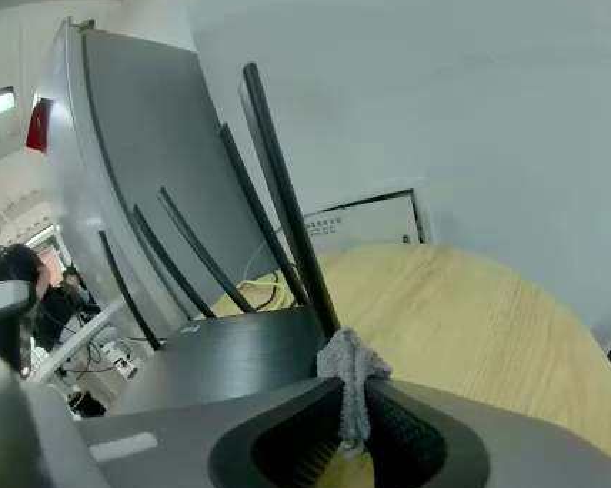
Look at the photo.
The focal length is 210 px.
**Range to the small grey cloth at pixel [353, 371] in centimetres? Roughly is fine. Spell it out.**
Nine centimetres.

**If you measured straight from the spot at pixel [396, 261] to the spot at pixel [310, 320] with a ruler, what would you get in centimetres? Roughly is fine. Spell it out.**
Eighteen centimetres.

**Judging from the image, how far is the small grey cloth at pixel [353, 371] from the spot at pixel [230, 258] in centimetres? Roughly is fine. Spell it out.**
Sixty centimetres.

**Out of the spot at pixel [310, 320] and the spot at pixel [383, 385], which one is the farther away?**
The spot at pixel [310, 320].

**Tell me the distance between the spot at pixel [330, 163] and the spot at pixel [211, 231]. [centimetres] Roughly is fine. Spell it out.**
Thirty-nine centimetres.

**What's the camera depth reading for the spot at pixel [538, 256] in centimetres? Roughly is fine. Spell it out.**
Twenty-four centimetres.

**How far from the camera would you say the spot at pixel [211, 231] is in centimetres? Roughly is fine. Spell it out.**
Sixty-one centimetres.

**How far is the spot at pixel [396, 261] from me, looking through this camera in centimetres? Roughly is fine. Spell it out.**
Twenty-nine centimetres.

